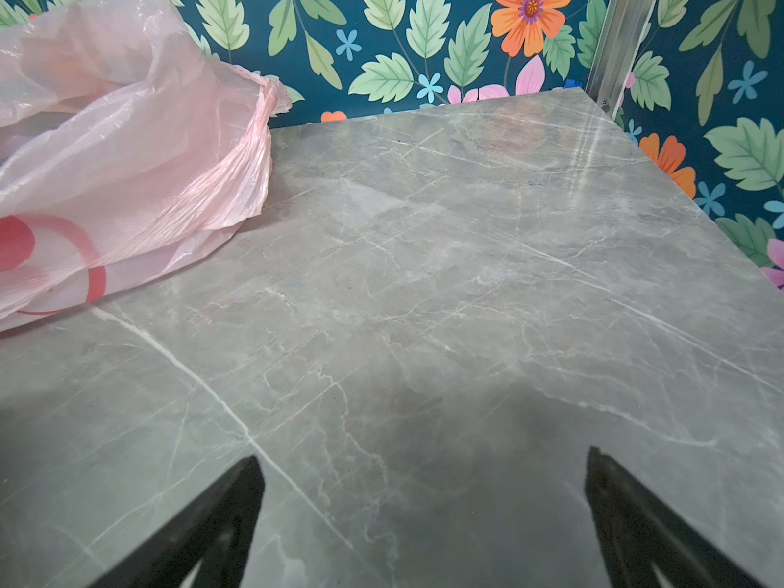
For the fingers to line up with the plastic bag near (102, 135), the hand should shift 172 millimeters to the left.
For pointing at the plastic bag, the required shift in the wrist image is up.
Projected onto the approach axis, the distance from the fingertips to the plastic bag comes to 134 millimeters.
